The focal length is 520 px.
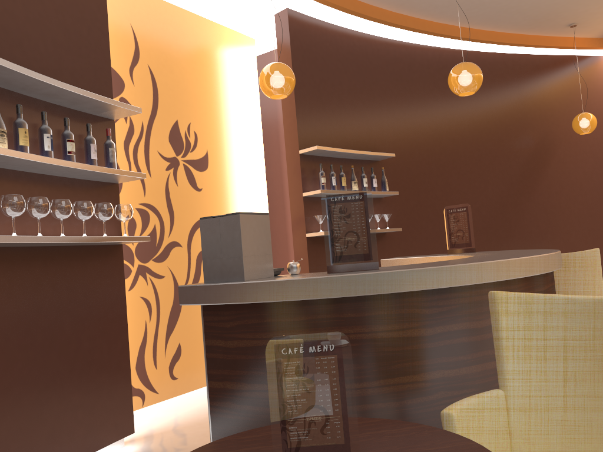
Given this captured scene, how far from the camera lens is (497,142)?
7.22 meters

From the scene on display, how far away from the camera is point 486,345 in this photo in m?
2.50

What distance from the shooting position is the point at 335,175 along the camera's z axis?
553 centimetres

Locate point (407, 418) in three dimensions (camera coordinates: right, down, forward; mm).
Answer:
(478, 873, 2363)

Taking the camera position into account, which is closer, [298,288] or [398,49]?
[298,288]

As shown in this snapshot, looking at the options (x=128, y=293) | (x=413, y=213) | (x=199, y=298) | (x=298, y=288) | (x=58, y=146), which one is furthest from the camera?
(x=413, y=213)

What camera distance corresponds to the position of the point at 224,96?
5.70 m

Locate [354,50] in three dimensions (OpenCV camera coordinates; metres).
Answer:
(0.62, -2.08, 6.17)

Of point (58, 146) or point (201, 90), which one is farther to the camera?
point (201, 90)

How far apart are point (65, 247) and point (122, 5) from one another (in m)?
2.66

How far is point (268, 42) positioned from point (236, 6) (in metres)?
1.04

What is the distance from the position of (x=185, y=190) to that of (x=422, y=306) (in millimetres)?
3272

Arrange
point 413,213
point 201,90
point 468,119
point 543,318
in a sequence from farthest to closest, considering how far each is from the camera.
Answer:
point 468,119 > point 413,213 > point 201,90 > point 543,318

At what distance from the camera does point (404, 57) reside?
665cm

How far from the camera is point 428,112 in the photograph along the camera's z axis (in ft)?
22.2

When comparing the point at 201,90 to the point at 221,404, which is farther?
the point at 201,90

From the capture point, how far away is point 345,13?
19.4 ft

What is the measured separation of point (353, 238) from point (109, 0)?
3486mm

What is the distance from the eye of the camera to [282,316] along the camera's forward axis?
2.43m

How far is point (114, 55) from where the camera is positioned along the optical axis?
4.61 metres

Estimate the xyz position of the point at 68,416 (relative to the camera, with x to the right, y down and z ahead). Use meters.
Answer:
(-1.36, 1.12, 3.05)

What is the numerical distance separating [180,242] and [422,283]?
314 centimetres

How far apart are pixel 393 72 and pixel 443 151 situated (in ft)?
4.04
